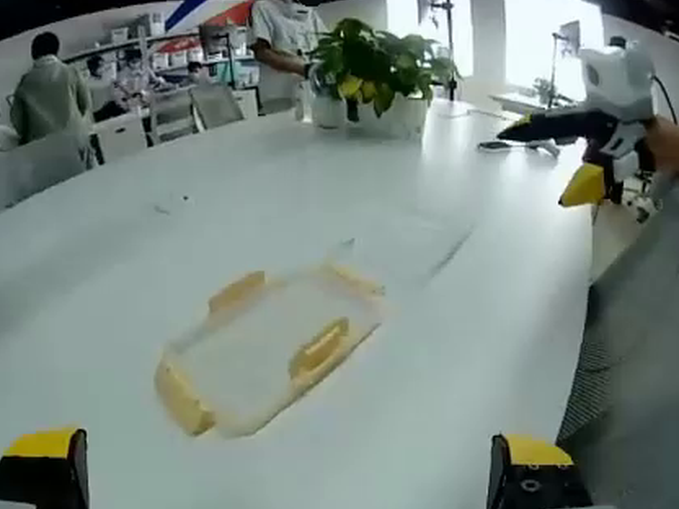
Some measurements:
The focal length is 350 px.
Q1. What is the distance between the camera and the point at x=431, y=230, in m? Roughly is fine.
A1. Its depth is about 0.43 m.

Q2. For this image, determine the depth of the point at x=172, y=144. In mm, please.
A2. 1004 mm or so.

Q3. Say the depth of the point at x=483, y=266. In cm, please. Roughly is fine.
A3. It's about 36 cm away.

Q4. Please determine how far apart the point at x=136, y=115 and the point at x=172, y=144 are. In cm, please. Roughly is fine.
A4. approx 216 cm

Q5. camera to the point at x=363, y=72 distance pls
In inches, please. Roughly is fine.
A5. Around 31 in.

